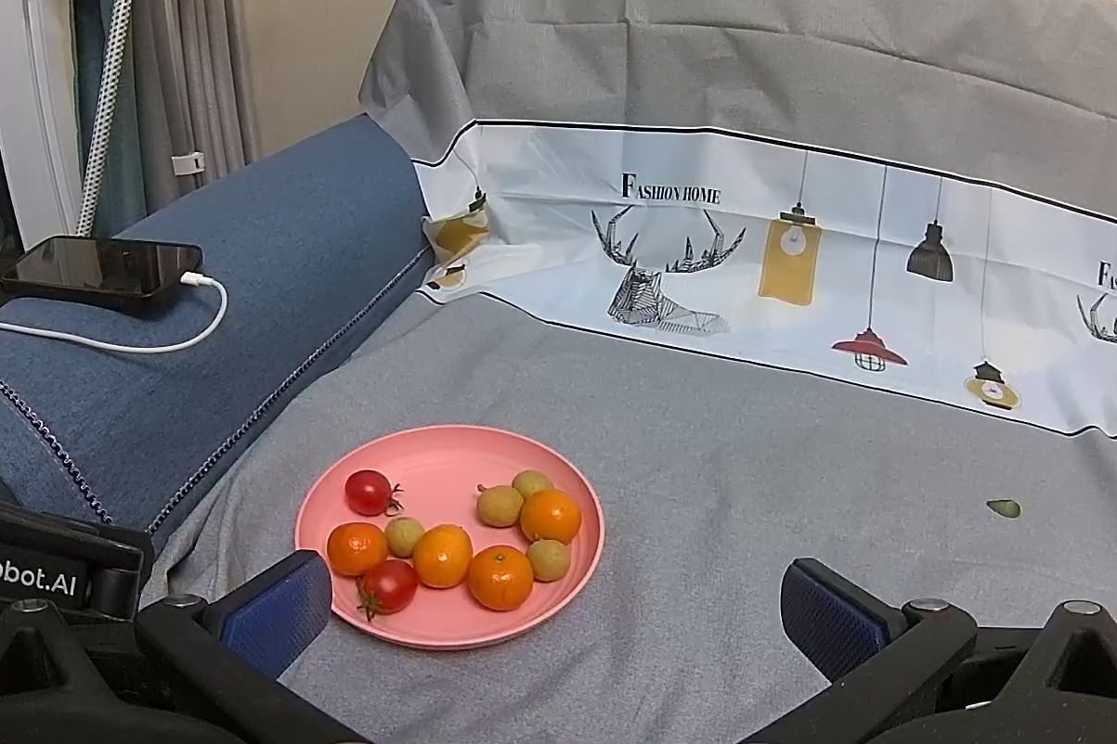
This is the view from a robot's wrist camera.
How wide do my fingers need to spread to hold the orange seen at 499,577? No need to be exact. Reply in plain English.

A gripper closing on the orange seen at 499,577 needs an opening of about 39 millimetres.

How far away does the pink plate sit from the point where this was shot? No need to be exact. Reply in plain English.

The depth at the pink plate is 502 millimetres.

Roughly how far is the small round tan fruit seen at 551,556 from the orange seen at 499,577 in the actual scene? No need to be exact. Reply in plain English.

Straight-line distance, the small round tan fruit seen at 551,556 to the orange seen at 499,577: 39 millimetres.

